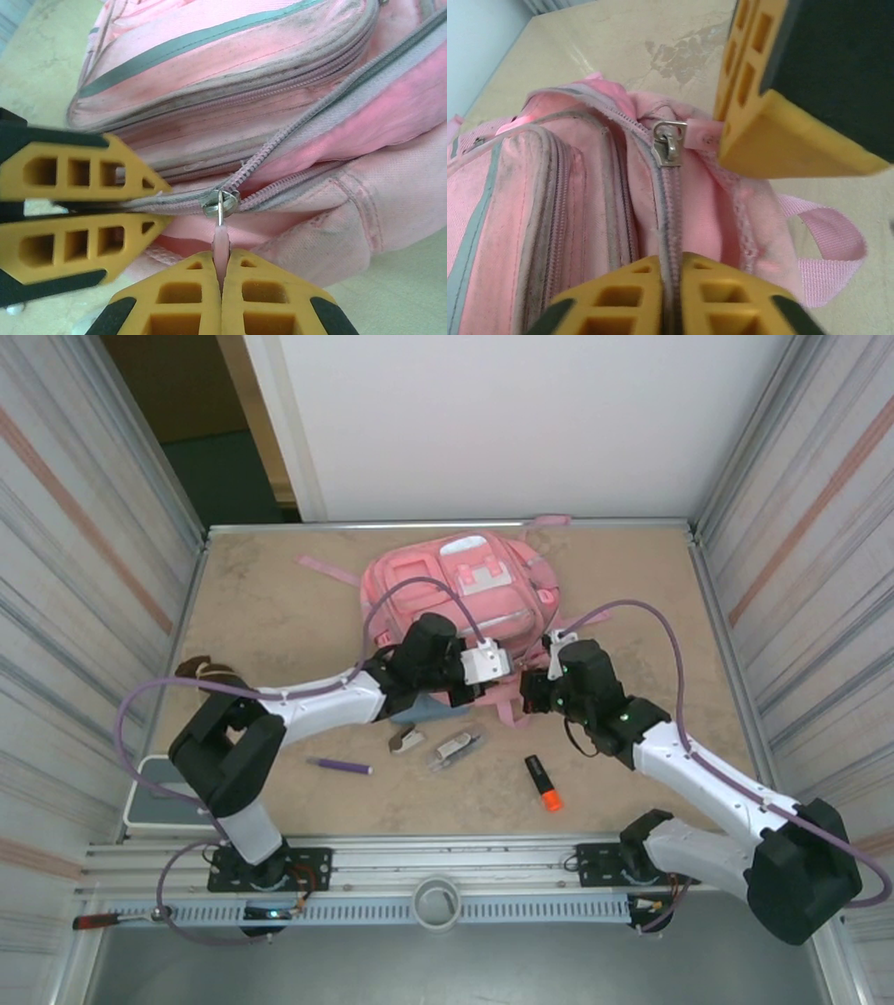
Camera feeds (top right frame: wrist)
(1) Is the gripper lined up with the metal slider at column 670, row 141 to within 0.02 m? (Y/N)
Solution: N
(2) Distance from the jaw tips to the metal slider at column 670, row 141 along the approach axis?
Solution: 1.4 cm
